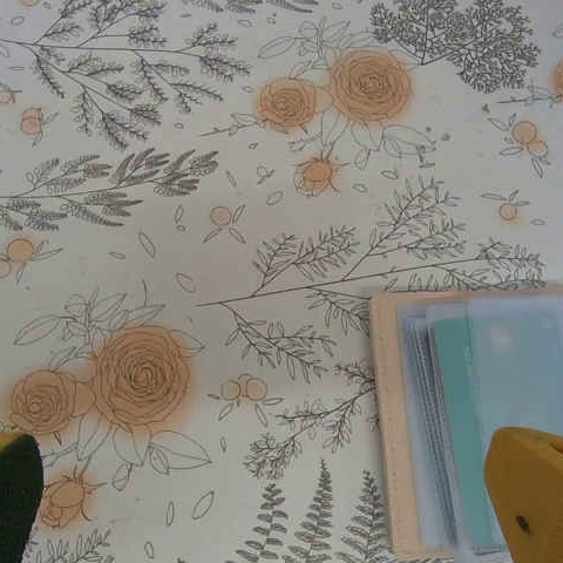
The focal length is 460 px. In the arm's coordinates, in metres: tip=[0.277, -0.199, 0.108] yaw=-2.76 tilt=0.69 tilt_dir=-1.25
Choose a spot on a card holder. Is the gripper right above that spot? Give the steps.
Card holder: pixel (503, 411)
Spot straight below the gripper: (251, 424)
Error right in the image ~ 0.102 m
Error up in the image ~ 0.003 m
Image right, in the arm's axes = (cos(yaw), sin(yaw)) = (cos(-2.76), sin(-2.76)) = (-0.928, -0.372)
Image up, in the arm's axes = (-sin(yaw), cos(yaw)) = (0.372, -0.928)
Move = error right * image right + error up * image up = 0.102 * (-0.928, -0.372) + 0.003 * (0.372, -0.928) = (-0.094, -0.041) m
Target = tip + move = (0.277, -0.199) + (-0.094, -0.041) = (0.183, -0.240) m
Length of the move = sqrt((-0.094)**2 + (-0.041)**2) = 0.103 m
Lined up (within 0.02 m)? 0.103 >= 0.02, so no
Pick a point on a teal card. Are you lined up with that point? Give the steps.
Teal card: pixel (456, 387)
Spot straight below the gripper: (251, 424)
Error right in the image ~ 0.083 m
Error up in the image ~ 0.013 m
Image right, in the arm's axes = (cos(yaw), sin(yaw)) = (cos(-2.76), sin(-2.76)) = (-0.928, -0.372)
Image up, in the arm's axes = (-sin(yaw), cos(yaw)) = (0.372, -0.928)
Move = error right * image right + error up * image up = 0.083 * (-0.928, -0.372) + 0.013 * (0.372, -0.928) = (-0.072, -0.043) m
Target = tip + move = (0.277, -0.199) + (-0.072, -0.043) = (0.205, -0.242) m
Length of the move = sqrt((-0.072)**2 + (-0.043)**2) = 0.084 m
Lined up (within 0.02 m)? 0.084 >= 0.02, so no
